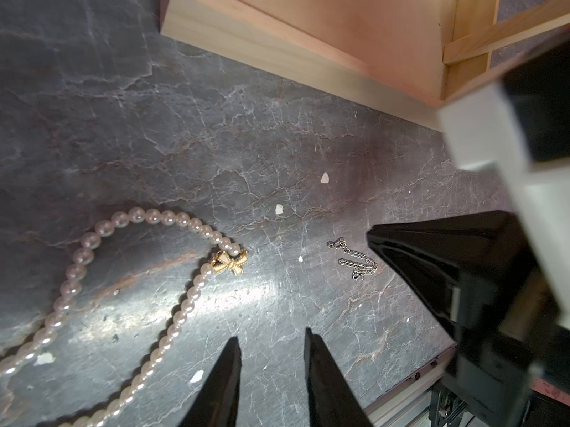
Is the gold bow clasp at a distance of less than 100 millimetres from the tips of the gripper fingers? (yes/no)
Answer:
Yes.
